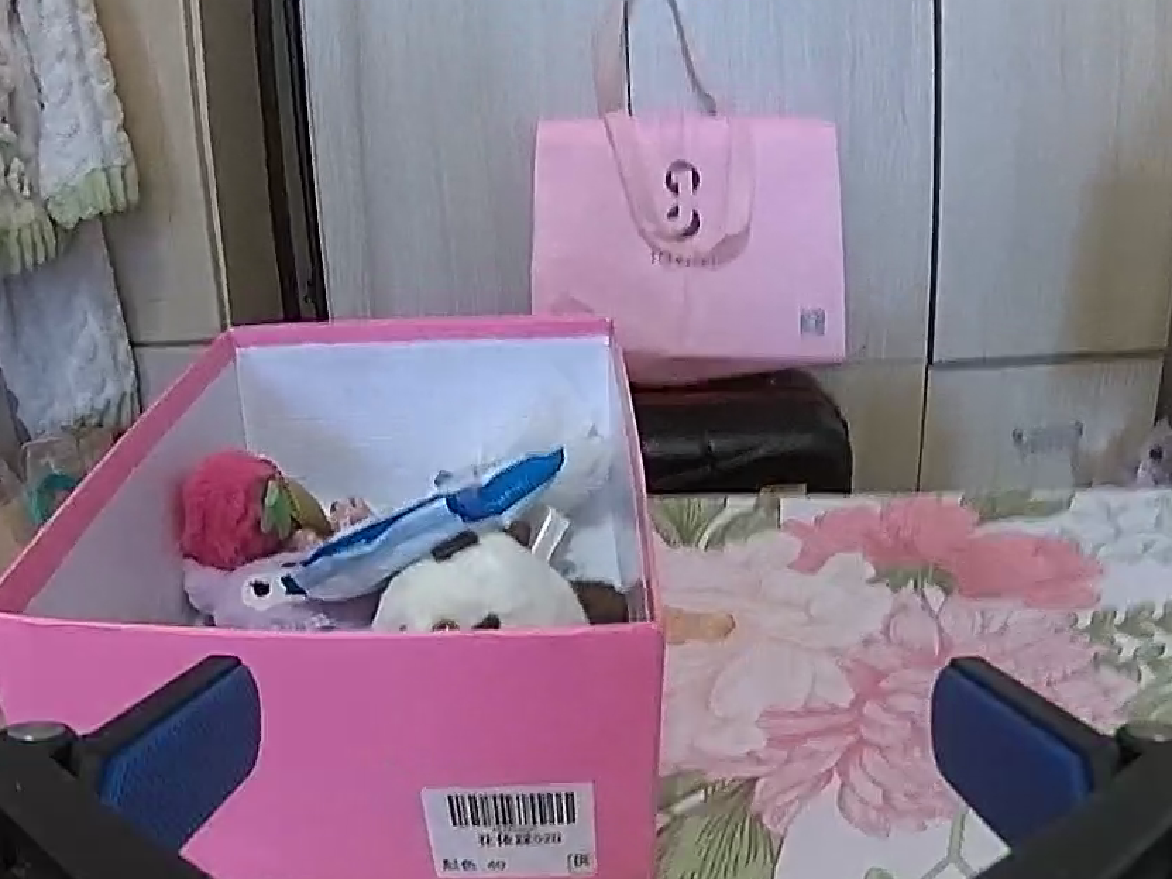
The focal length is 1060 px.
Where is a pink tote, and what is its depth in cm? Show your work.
Pixel: (686, 227)
Edges: (535, 183), (838, 173)
Span in the image = √((838 - 535)² + (183 - 173)²) = 303 px
Actual span ≈ 30.5 cm
Depth = focal length × actual span / span in the image = 1060 × 30.5 / 303 = 106.7 cm
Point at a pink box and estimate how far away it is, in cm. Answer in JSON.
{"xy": [373, 724], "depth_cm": 27.4}
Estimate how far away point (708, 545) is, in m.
0.535
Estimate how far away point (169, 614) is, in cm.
42.5
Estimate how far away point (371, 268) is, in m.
1.149
